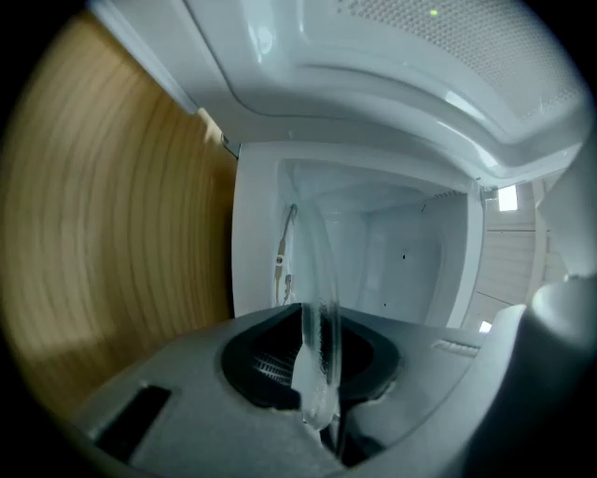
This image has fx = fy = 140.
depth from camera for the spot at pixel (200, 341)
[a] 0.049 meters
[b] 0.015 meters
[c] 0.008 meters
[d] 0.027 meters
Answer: a
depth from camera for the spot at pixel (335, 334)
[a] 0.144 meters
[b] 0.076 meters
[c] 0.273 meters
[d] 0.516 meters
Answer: b
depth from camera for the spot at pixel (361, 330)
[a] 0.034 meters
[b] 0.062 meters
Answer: b
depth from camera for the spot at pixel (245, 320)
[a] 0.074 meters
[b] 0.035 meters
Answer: a
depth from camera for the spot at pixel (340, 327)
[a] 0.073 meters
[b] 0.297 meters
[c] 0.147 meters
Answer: a
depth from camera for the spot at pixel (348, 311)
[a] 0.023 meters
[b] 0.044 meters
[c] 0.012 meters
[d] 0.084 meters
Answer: d
